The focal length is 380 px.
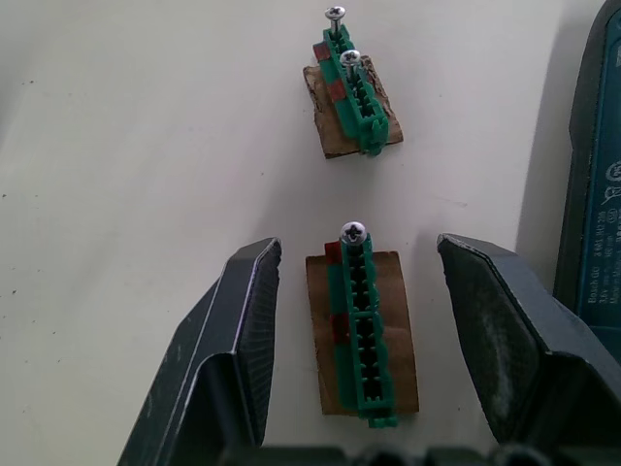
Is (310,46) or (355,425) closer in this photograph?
(355,425)

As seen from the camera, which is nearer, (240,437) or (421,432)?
(240,437)

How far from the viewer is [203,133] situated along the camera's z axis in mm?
141

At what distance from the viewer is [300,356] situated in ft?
0.35

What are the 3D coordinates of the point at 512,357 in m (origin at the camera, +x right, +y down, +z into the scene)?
(0.035, 0.022, 0.065)

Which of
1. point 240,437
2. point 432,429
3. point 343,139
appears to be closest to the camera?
point 240,437

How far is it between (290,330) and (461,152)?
0.08 meters

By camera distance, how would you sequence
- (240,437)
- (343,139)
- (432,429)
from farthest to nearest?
(343,139) → (432,429) → (240,437)

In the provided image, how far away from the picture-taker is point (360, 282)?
0.299ft

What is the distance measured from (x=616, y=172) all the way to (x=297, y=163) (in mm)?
89

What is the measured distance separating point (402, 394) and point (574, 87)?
112 mm

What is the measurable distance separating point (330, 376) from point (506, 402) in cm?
4.4

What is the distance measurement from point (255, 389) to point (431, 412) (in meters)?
0.05

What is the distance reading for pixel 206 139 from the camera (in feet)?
0.46

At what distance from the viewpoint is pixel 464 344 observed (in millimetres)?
84

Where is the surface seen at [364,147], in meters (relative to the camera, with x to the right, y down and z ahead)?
(0.017, -0.027, 0.122)

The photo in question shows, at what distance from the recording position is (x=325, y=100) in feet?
0.44

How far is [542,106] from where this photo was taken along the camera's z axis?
122mm

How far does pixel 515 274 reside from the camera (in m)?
0.07

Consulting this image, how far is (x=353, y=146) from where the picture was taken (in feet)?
0.41

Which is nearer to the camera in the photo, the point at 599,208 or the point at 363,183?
the point at 599,208

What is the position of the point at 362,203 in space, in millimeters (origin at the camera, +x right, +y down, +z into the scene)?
(17, -8, 121)
